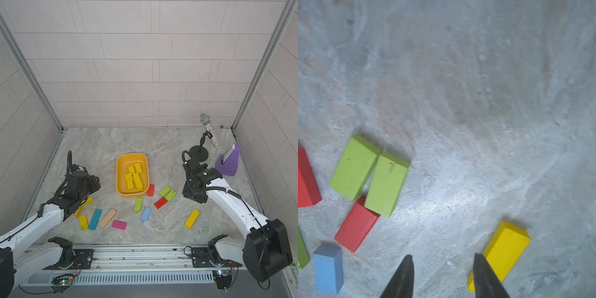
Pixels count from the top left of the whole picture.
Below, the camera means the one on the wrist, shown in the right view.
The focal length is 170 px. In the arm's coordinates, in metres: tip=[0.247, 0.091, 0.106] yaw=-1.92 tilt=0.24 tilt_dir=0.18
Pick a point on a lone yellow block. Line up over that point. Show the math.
Lone yellow block: pixel (500, 255)
Spot straight below the gripper: (457, 187)
Error right in the image ≈ 0.049 m
Error up in the image ≈ -0.066 m
Image right, in the arm's axes = (cos(yaw), sin(yaw)) = (cos(-1.92), sin(-1.92)) = (-0.342, -0.940)
Image up, in the arm's axes = (-sin(yaw), cos(yaw)) = (0.940, -0.342)
Move = error right × image right + error up × image up = 0.049 × (-0.342, -0.940) + (-0.066) × (0.940, -0.342) = (-0.079, -0.023) m
New position = tip + move = (0.247, 0.091) + (-0.079, -0.023) = (0.168, 0.068) m
Distance to move = √((-0.079)² + (-0.023)²) = 0.082 m
Already lined up (within 0.02 m)? 0.082 ≥ 0.02, so no
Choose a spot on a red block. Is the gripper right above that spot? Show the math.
Red block: pixel (356, 224)
Spot straight below the gripper: (457, 187)
Error right in the image ≈ -0.111 m
Error up in the image ≈ -0.042 m
Image right, in the arm's axes = (cos(yaw), sin(yaw)) = (cos(-1.92), sin(-1.92)) = (-0.342, -0.940)
Image up, in the arm's axes = (-sin(yaw), cos(yaw)) = (0.940, -0.342)
Move = error right × image right + error up × image up = -0.111 × (-0.342, -0.940) + (-0.042) × (0.940, -0.342) = (-0.002, 0.119) m
New position = tip + move = (0.247, 0.091) + (-0.002, 0.119) = (0.245, 0.210) m
Distance to move = √((-0.002)² + 0.119²) = 0.119 m
Lined up (within 0.02 m)? 0.119 ≥ 0.02, so no
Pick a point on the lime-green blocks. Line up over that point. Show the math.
Lime-green blocks: pixel (353, 168)
Spot straight below the gripper: (457, 187)
Error right in the image ≈ -0.106 m
Error up in the image ≈ 0.021 m
Image right, in the arm's axes = (cos(yaw), sin(yaw)) = (cos(-1.92), sin(-1.92)) = (-0.342, -0.940)
Image up, in the arm's axes = (-sin(yaw), cos(yaw)) = (0.940, -0.342)
Move = error right × image right + error up × image up = -0.106 × (-0.342, -0.940) + 0.021 × (0.940, -0.342) = (0.056, 0.092) m
New position = tip + move = (0.247, 0.091) + (0.056, 0.092) = (0.303, 0.183) m
Distance to move = √(0.056² + 0.092²) = 0.108 m
Already lined up (within 0.02 m)? 0.108 ≥ 0.02, so no
